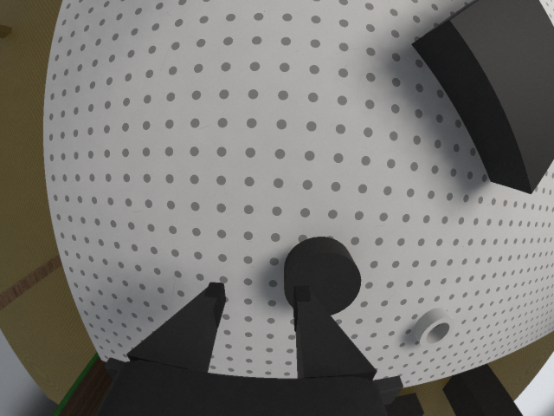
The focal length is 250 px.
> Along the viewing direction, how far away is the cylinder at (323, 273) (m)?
0.177 m.
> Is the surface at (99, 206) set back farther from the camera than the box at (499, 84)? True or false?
True.
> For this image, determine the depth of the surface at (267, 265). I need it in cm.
21.0 cm.
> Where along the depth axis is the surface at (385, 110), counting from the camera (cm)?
17.3 cm.
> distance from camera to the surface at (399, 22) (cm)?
15.0 cm.
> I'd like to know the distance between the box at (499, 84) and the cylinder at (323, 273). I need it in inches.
7.7 in.
